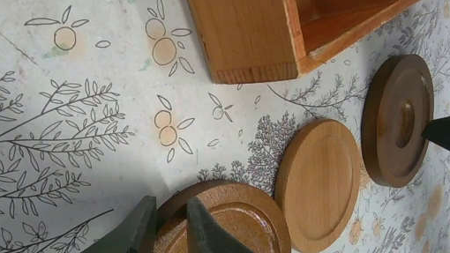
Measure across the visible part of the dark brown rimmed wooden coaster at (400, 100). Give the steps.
True size ≈ 10.3 cm
Opposite edges: (386, 185), (408, 55)
Size in the image = √((408 - 386)² + (185 - 55)²) = 132 px
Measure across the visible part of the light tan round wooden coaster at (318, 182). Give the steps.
True size ≈ 8.6 cm
Opposite edges: (305, 252), (329, 120)
Size in the image = √((329 - 305)² + (252 - 120)²) = 134 px
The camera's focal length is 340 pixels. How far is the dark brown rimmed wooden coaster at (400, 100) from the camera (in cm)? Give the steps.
Distance from the camera = focal length × true size / size in the image = 340 × 10.3 / 132 = 26.5 cm
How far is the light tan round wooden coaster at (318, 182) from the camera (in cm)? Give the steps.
Distance from the camera = focal length × true size / size in the image = 340 × 8.6 / 134 = 21.8 cm
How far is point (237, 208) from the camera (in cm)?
17.2
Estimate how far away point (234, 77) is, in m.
0.152
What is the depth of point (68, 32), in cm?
12.3
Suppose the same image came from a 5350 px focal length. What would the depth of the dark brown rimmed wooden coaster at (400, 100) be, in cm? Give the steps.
Distance from the camera = focal length × true size / size in the image = 5350 × 10.3 / 132 = 417.5 cm
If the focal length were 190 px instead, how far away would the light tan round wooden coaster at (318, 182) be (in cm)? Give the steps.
Distance from the camera = focal length × true size / size in the image = 190 × 8.6 / 134 = 12.2 cm
